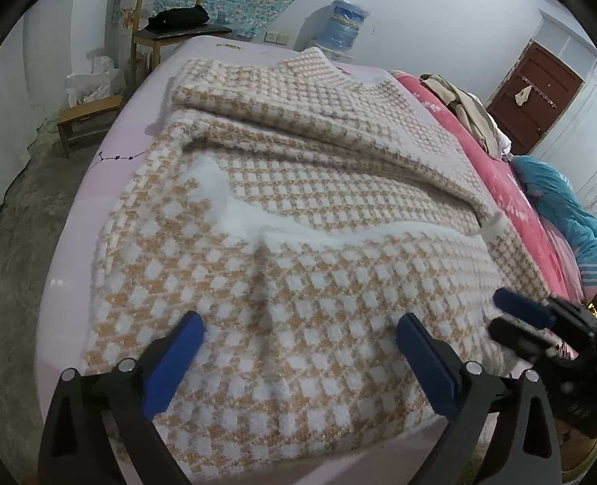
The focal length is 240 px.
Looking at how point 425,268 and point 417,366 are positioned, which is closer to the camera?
point 417,366

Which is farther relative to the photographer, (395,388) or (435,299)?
(435,299)

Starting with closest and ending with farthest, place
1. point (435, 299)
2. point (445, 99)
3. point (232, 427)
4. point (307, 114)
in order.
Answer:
point (232, 427) → point (435, 299) → point (307, 114) → point (445, 99)

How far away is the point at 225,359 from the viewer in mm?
93

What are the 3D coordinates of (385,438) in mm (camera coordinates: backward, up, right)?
(-77, -88, 40)

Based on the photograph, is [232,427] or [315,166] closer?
[232,427]

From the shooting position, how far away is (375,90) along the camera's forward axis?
36.1cm

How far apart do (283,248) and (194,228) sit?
0.049 meters

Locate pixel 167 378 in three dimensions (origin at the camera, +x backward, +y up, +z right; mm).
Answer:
(-66, -48, -46)

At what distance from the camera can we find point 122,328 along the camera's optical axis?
8.1 centimetres

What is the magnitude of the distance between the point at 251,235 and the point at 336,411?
0.327ft

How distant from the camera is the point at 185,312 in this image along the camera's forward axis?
0.099m

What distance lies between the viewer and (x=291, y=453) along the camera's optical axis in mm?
68

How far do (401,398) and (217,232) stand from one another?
0.415 feet

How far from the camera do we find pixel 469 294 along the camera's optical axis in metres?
0.126

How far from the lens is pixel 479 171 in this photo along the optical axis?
1.272 ft

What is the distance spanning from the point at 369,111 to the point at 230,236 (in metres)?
0.258

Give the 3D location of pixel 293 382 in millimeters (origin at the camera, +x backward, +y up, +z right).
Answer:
(-87, -57, -2)

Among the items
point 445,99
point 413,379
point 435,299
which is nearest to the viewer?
point 413,379

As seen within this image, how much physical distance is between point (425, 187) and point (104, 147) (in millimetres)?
336

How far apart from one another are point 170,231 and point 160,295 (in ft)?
0.111

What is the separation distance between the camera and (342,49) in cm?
123.8

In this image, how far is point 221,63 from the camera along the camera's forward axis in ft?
0.694
